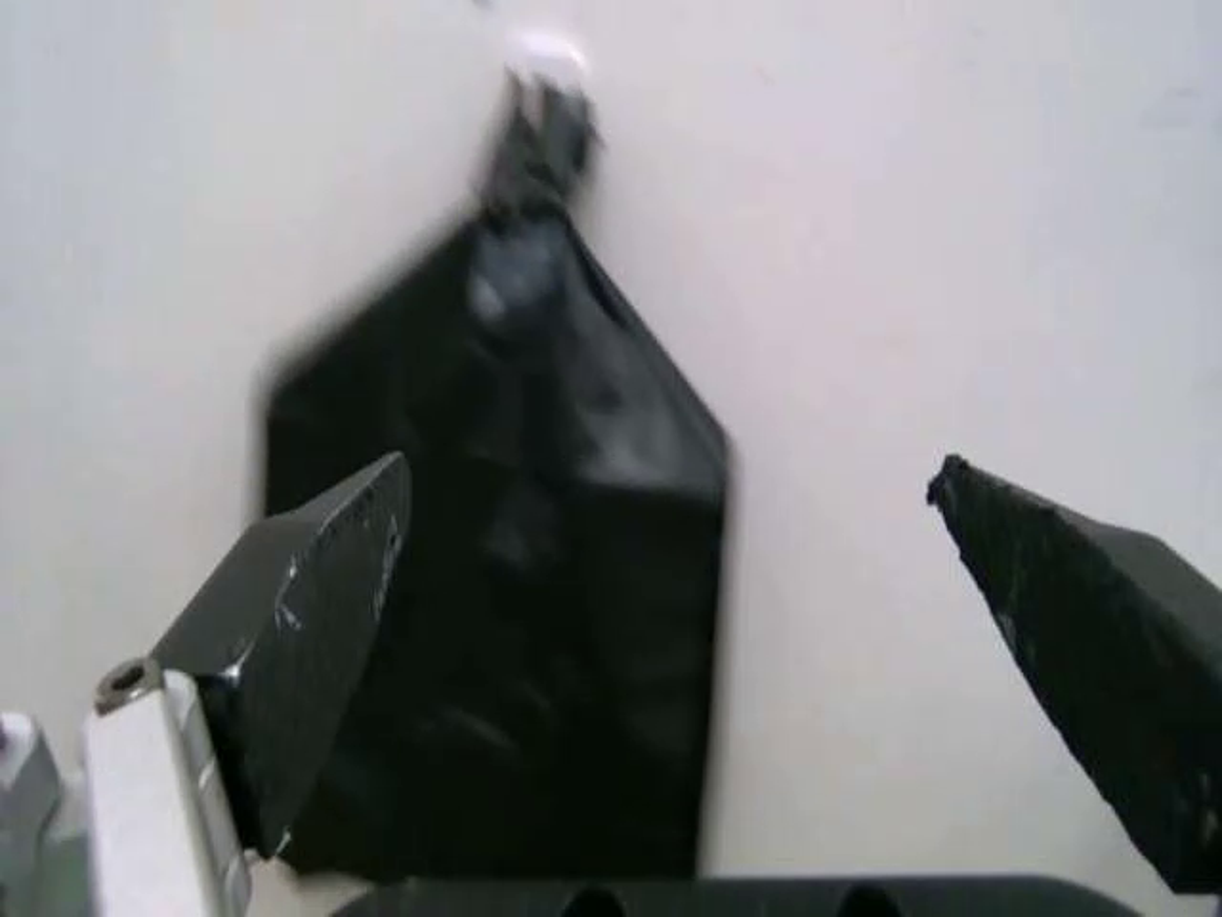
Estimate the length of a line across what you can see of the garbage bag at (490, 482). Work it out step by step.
True span ≈ 29.7 cm
Edge pixels: (265, 486), (726, 479)
Span in pixels = √((726 − 265)² + (486 − 479)²) = 461 px
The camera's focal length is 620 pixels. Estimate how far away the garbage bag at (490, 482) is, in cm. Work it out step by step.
Depth = focal length × true span / span in pixels = 620 × 29.7 / 461 = 39.9 cm
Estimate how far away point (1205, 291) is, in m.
0.391
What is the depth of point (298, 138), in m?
0.437
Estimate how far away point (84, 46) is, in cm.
44.3
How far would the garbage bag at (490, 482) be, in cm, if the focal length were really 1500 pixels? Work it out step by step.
Depth = focal length × true span / span in pixels = 1500 × 29.7 / 461 = 96.6 cm
